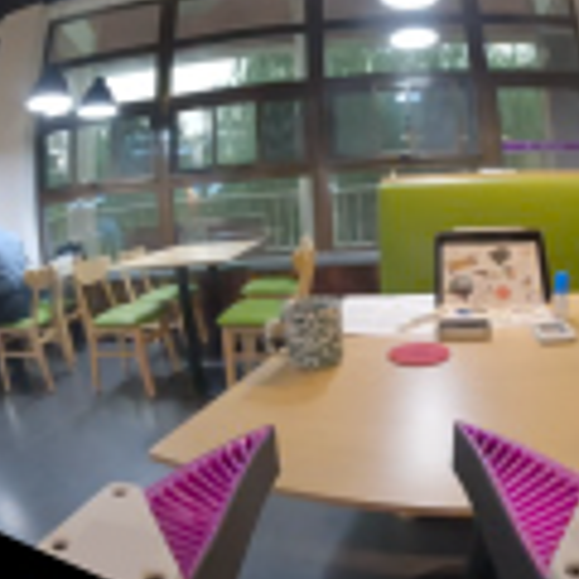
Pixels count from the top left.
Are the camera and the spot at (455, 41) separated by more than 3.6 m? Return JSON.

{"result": false}

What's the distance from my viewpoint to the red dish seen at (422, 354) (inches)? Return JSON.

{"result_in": 23.4}

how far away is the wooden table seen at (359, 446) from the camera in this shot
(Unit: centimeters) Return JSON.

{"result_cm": 39.6}

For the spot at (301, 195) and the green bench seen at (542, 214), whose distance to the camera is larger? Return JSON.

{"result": "spot at (301, 195)"}

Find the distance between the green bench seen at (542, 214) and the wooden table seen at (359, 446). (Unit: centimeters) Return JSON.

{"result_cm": 114.6}

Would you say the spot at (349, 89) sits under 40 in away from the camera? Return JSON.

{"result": false}

